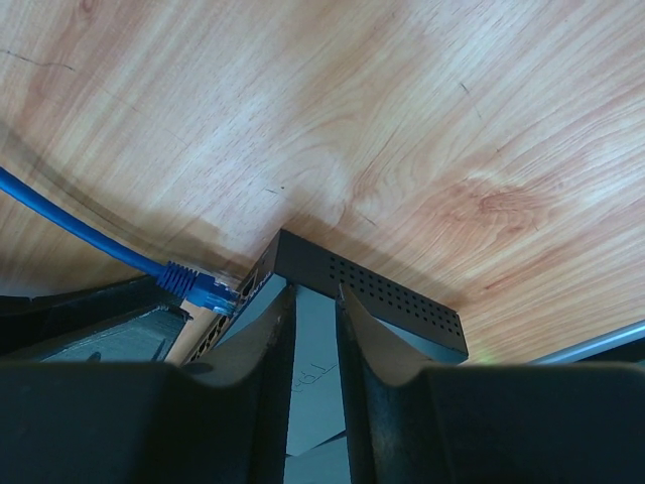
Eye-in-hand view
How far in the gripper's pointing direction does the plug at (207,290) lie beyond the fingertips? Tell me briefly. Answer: Roughly 1.2 cm ahead of the tips.
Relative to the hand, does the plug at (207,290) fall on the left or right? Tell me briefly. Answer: Left, judging by the image.
